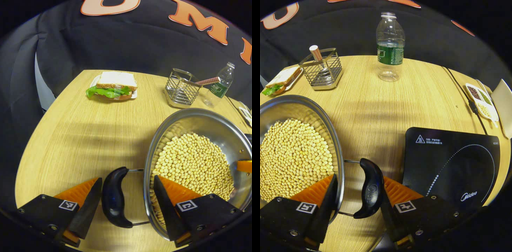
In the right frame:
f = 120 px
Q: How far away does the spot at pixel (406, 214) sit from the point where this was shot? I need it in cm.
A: 6.1 cm.
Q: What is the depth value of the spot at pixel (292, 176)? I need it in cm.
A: 13.4 cm.
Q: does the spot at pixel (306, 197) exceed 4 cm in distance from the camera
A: Yes.
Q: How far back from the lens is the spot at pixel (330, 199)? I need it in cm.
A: 8.1 cm.
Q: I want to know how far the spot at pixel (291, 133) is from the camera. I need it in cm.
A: 17.0 cm.
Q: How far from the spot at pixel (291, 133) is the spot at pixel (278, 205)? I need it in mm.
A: 181 mm.
